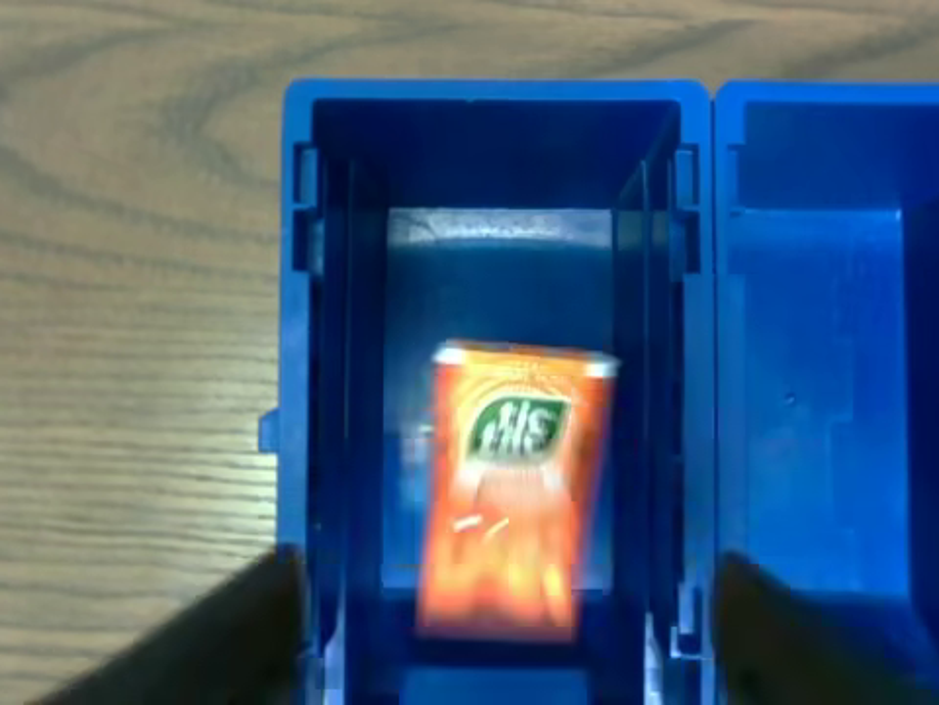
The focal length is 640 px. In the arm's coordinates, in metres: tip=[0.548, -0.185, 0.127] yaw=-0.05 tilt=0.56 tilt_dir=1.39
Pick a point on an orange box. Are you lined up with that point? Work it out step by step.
Orange box: at (523, 398)
Where the gripper would land: (490, 502)
Gap right in the image ~ 0.009 m
Gap up in the image ~ 0.031 m
Image right, in the arm's axes = (cos(yaw), sin(yaw)) = (cos(-0.05), sin(-0.05)) = (0.999, -0.050)
Image up, in the arm's axes = (-sin(yaw), cos(yaw)) = (0.050, 0.999)
Move = gap right * image right + gap up * image up = 0.009 * (0.999, -0.050) + 0.031 * (0.050, 0.999) = (0.011, 0.031) m
New position = tip + move = (0.548, -0.185) + (0.011, 0.031) = (0.559, -0.154) m
Length of the move = sqrt(0.011**2 + 0.031**2) = 0.033 m
Lined up (within 0.02 m)? 0.033 >= 0.02, so no
